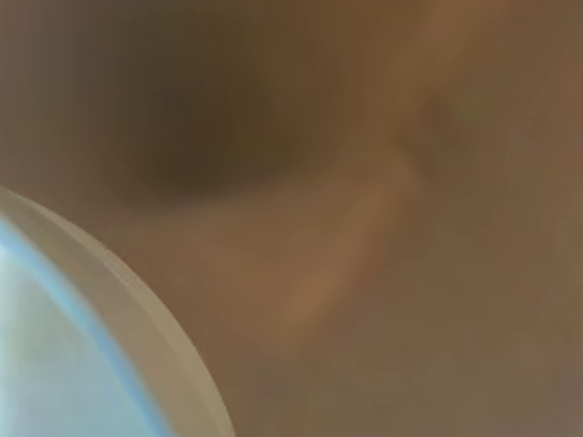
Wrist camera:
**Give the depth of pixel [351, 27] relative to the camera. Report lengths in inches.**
11.5

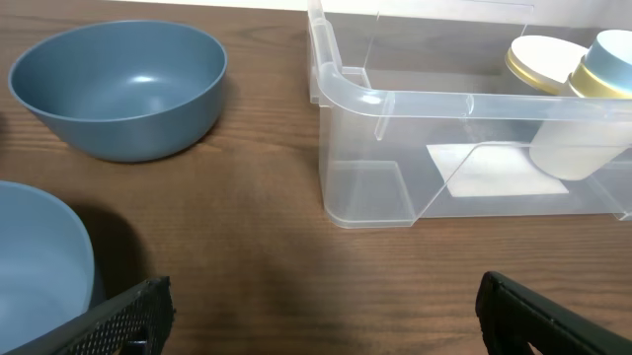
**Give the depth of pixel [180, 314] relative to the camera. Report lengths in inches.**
8.1

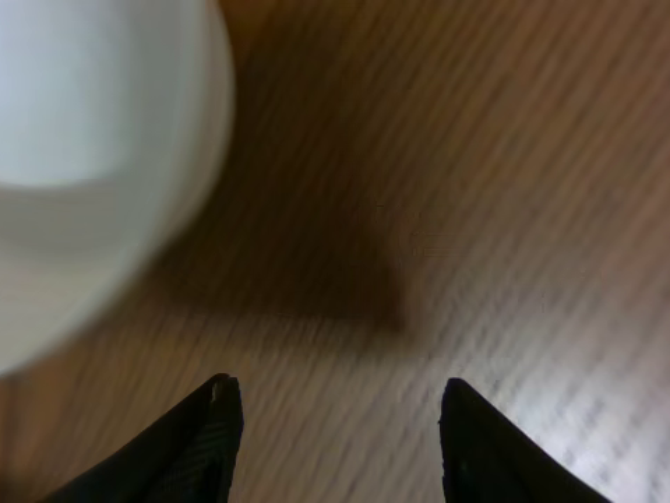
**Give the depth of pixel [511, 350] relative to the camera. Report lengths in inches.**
4.4

